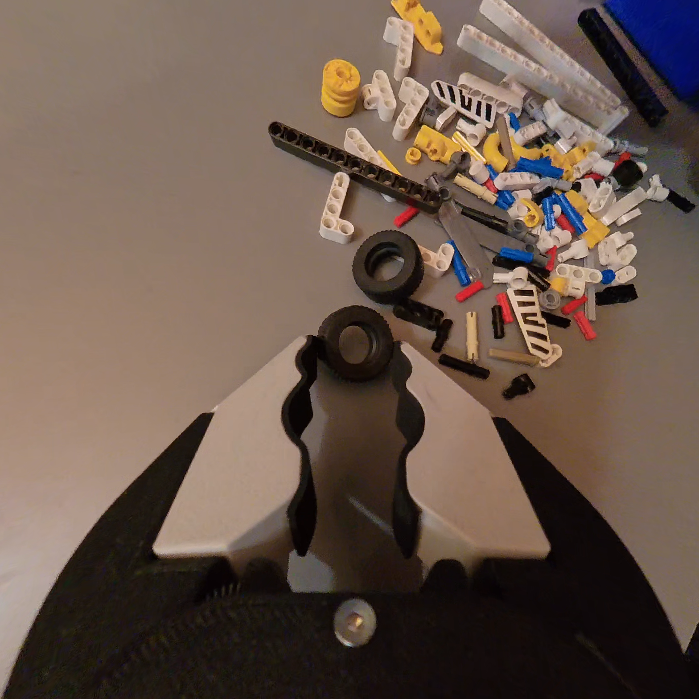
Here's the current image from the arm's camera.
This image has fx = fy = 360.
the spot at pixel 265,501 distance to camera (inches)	2.7
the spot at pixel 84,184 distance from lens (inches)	6.4
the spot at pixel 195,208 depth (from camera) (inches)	6.6
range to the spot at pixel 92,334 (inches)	5.7
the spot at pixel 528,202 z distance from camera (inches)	7.3
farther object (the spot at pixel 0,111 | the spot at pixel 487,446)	spot at pixel 0,111
